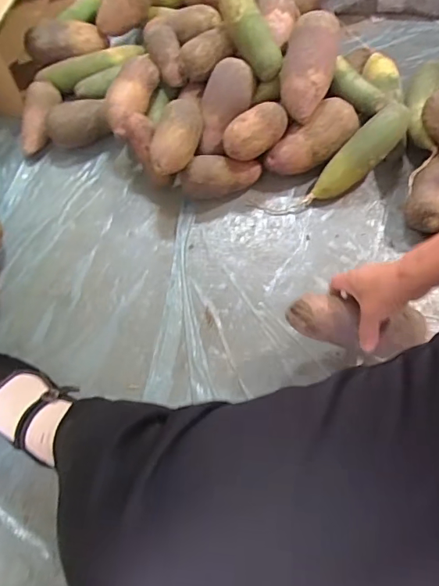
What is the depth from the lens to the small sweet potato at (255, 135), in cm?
72.6
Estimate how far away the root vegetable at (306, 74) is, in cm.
73.8
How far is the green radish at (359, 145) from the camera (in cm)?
73.3
